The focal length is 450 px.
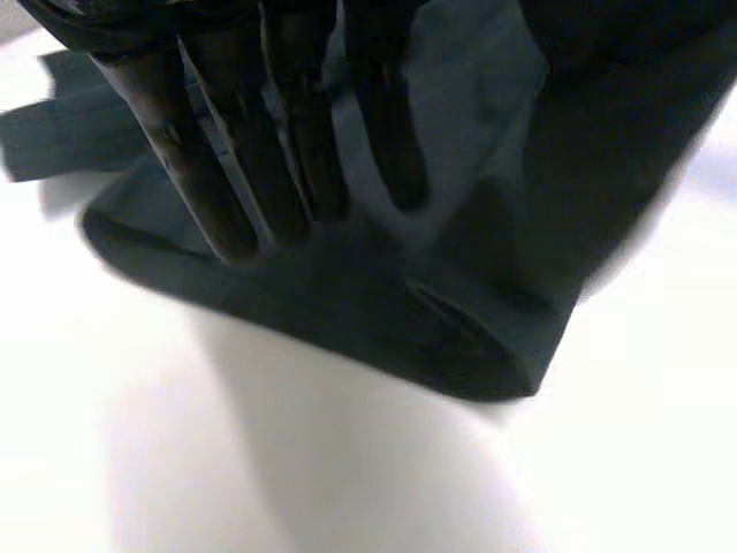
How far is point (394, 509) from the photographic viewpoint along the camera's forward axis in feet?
0.77

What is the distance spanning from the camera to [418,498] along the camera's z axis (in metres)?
0.24
